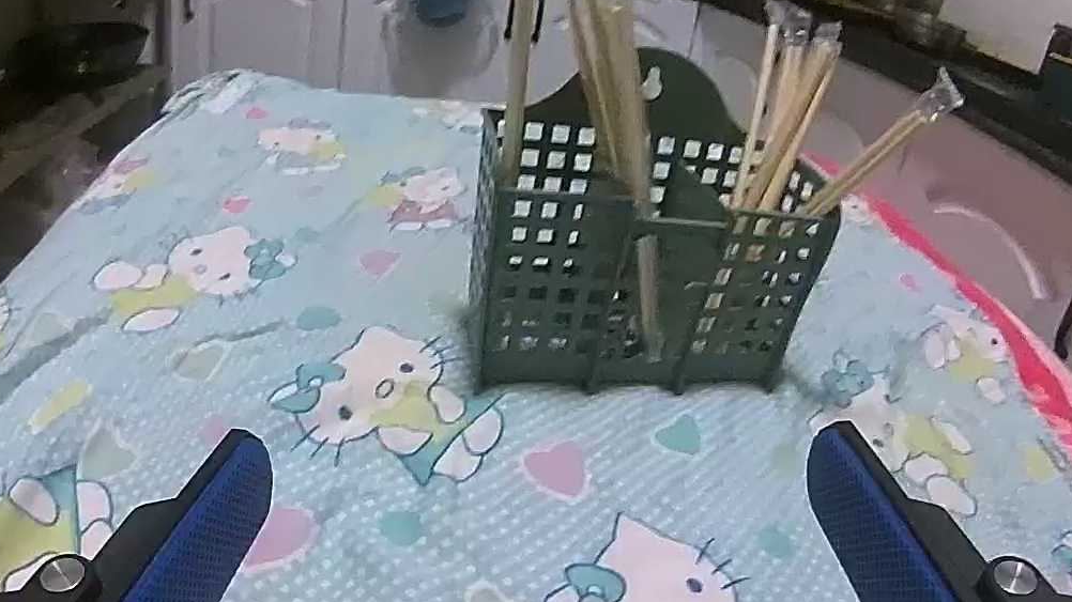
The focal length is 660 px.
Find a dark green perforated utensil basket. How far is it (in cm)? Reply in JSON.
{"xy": [557, 238], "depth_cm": 29.1}
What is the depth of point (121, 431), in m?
0.245
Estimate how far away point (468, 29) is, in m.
1.426
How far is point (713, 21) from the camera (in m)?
1.395
